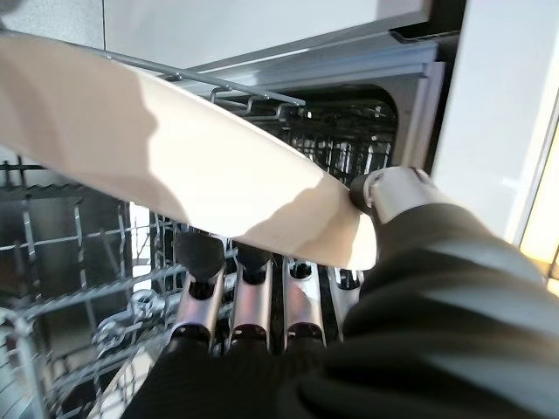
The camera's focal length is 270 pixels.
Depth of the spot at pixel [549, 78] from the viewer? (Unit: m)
0.125 m
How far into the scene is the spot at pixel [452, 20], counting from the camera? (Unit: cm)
15.7 cm
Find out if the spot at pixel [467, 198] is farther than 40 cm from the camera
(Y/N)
N
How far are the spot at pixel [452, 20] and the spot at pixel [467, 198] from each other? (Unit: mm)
105 mm
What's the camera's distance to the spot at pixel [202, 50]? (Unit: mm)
332 mm
